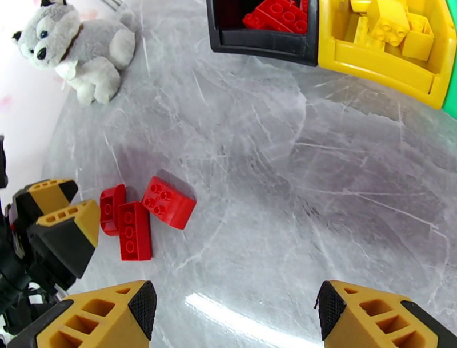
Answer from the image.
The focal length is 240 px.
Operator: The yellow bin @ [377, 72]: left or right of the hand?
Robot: Right
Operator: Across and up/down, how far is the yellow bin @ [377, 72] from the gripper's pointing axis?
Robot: Right by 11.4 centimeters / up by 8.8 centimeters
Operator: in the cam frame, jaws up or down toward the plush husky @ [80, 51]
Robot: Up
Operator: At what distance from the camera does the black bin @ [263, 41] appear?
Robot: 20.3 centimeters
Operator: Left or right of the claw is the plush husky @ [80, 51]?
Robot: Left
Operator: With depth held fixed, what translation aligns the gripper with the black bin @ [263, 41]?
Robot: Right by 2.5 centimeters / up by 10.5 centimeters
